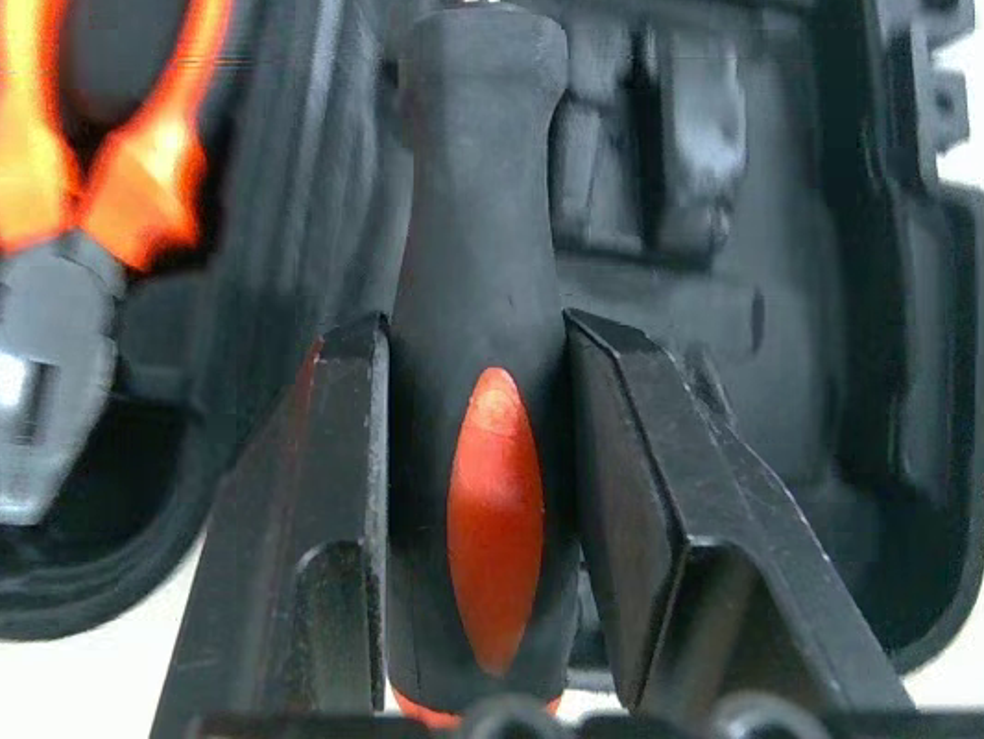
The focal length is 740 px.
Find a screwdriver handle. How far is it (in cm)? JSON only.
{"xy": [480, 525], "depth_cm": 7.6}
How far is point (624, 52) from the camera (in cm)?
16.4
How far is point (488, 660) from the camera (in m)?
0.08
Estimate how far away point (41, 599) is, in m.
0.11
